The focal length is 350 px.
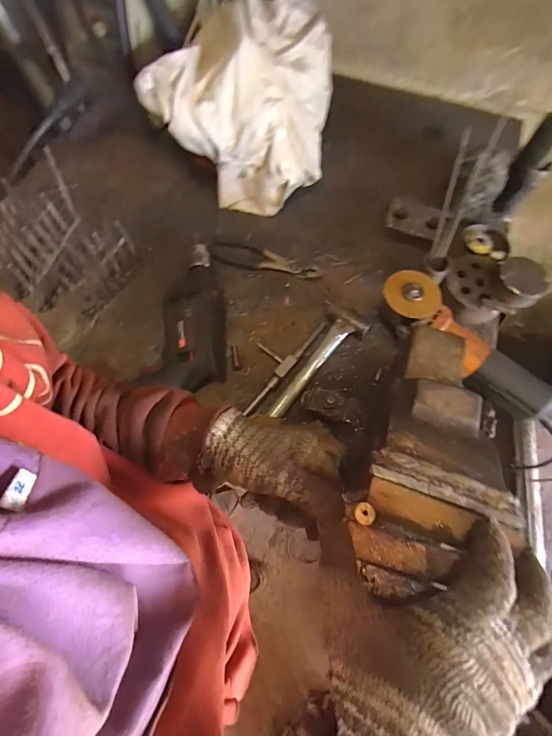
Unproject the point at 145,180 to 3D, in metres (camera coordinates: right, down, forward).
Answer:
(-0.248, -0.357, 0.660)

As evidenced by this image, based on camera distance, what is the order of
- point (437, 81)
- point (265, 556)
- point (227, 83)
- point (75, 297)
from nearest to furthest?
point (227, 83) → point (75, 297) → point (437, 81) → point (265, 556)

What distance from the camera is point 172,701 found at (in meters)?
0.276

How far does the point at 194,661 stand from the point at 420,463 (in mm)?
261

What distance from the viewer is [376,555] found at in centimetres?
25.9

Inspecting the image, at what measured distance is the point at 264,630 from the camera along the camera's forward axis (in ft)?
3.538

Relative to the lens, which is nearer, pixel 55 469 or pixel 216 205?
pixel 55 469

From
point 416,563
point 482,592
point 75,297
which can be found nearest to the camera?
point 482,592

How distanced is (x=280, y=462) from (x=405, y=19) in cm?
85.7

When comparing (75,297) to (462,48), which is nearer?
(75,297)

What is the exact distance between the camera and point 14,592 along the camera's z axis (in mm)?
153

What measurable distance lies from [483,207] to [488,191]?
0.088 ft

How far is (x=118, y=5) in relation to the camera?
491 millimetres

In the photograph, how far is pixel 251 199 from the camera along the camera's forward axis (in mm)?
616

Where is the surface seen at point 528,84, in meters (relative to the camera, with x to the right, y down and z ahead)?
(0.516, -0.581, 0.691)

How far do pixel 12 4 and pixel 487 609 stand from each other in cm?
133.4

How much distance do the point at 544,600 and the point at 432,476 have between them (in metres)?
0.097

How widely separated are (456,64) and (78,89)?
2.364ft

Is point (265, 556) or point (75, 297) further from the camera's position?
point (265, 556)

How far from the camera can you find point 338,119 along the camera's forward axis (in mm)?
685

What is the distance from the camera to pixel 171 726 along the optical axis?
268mm

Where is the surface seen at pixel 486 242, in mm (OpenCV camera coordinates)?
(368, -220, 594)

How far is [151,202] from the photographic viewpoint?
65.1cm
